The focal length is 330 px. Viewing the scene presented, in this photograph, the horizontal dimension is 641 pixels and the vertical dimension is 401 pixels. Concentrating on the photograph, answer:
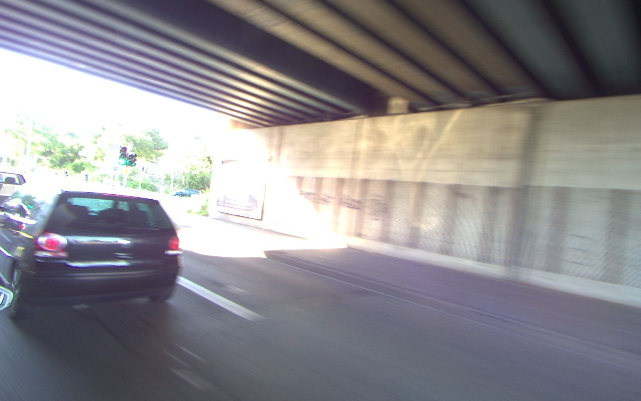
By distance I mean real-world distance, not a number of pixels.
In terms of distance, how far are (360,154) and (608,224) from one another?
23.5 feet

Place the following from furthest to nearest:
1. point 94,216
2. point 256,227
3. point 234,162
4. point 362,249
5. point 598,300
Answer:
point 234,162 > point 256,227 > point 362,249 > point 598,300 > point 94,216

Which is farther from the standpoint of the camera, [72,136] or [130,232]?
[72,136]

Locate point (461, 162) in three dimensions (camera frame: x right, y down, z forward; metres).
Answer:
(4.05, -1.31, 9.56)

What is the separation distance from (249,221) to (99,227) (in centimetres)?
1266

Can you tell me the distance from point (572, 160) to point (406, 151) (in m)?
4.35

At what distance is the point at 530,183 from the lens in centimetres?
845

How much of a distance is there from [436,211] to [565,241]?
126 inches

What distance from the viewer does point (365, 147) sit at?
11.8m

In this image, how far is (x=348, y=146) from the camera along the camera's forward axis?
12.2 meters

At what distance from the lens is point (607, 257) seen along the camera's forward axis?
7.40 metres

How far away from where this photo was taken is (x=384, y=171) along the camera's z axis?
11229 millimetres

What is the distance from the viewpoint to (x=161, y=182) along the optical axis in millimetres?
60822

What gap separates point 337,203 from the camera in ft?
40.6

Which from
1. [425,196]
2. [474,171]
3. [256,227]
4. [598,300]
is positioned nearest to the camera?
[598,300]

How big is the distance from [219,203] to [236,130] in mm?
3930

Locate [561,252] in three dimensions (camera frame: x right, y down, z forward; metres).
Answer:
(5.76, 0.99, 7.93)

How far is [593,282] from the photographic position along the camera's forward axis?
7.50 metres

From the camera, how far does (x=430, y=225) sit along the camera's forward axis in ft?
33.0

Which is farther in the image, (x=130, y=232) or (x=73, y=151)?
(x=73, y=151)

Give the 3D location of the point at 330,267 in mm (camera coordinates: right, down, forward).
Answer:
(208, 1377, 8079)

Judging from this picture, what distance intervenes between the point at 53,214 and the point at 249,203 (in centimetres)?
1260

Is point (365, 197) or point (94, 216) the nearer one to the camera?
point (94, 216)
